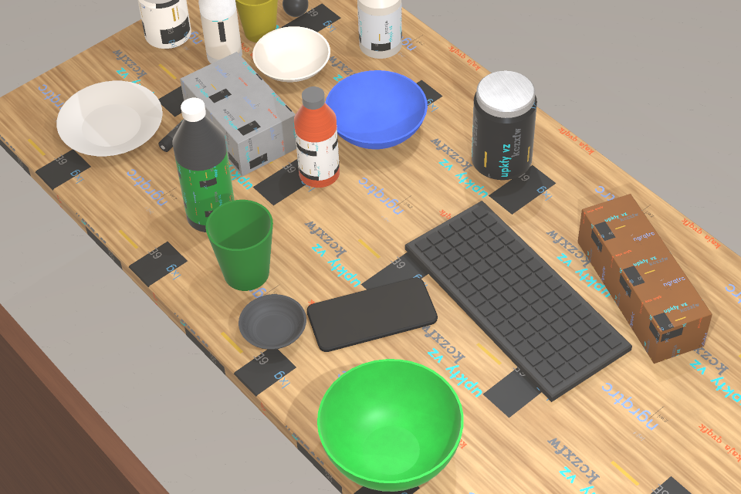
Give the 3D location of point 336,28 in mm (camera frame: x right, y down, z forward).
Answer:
(-51, -333, 2204)

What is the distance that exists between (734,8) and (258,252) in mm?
1712

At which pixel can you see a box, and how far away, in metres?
(243,112), 2.001 metres

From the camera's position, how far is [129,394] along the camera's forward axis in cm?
255.6

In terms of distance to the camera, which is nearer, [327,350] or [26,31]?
[327,350]

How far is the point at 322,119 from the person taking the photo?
6.271ft

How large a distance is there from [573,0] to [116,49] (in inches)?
52.03

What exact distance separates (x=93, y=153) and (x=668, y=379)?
2.774ft

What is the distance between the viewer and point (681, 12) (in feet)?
10.341

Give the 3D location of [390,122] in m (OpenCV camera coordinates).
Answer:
(0.029, -0.178, 2.069)

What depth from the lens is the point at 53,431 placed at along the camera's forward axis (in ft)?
4.880

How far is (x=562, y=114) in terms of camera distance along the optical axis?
2.965m

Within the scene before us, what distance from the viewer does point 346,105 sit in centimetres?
207.7

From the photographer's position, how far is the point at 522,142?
76.47 inches

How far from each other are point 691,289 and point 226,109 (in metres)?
0.681

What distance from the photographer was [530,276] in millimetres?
1867

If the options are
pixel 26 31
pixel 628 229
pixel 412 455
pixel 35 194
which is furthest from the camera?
pixel 26 31

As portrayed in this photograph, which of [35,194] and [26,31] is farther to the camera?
[26,31]
